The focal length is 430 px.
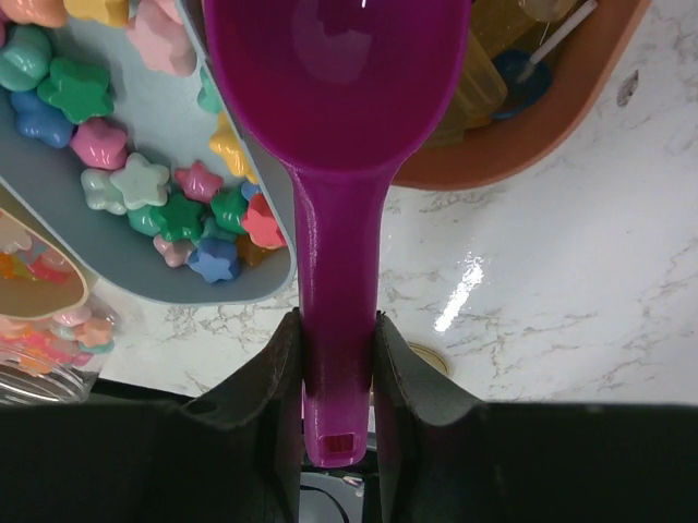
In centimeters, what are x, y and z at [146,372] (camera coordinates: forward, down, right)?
(37.5, 9.7, -17.7)

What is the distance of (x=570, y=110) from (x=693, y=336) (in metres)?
0.209

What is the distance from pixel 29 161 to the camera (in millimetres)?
166

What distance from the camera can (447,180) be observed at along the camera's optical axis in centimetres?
13.8

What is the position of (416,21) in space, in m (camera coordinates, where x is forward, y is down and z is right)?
(0.081, -0.046, 0.013)

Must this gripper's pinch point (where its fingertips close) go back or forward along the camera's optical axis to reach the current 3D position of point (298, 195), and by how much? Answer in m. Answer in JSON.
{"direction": "back", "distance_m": 0.053}

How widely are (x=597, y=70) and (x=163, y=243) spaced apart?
0.186 metres

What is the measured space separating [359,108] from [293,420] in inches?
2.68

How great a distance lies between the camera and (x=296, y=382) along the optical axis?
0.323 feet

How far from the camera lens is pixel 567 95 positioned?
119 millimetres

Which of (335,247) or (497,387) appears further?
(497,387)

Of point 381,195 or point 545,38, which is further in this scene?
point 545,38

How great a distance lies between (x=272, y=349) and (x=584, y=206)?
15.5 cm

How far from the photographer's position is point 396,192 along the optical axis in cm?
19.4

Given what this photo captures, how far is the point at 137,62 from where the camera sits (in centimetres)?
15.5

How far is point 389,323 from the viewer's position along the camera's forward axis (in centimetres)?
13.1

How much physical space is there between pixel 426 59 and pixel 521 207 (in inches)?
5.01

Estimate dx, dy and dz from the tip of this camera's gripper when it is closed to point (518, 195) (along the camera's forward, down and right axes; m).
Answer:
(0.038, -0.050, 0.077)

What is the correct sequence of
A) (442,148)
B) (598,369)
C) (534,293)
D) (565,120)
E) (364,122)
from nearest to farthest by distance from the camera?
(364,122) < (565,120) < (442,148) < (534,293) < (598,369)

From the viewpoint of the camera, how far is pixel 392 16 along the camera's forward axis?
8.0cm

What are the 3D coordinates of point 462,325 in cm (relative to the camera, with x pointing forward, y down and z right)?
(26.5, 3.9, 7.2)

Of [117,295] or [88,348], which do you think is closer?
[117,295]

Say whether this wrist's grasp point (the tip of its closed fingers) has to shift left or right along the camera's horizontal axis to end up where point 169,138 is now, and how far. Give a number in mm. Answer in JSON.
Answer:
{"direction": "left", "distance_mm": 73}

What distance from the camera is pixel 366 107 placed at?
8.6cm

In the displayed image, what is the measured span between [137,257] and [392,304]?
14.1cm

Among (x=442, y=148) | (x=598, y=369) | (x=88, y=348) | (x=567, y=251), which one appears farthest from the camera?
(x=88, y=348)

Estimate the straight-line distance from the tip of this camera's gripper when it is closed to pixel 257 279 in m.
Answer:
0.067
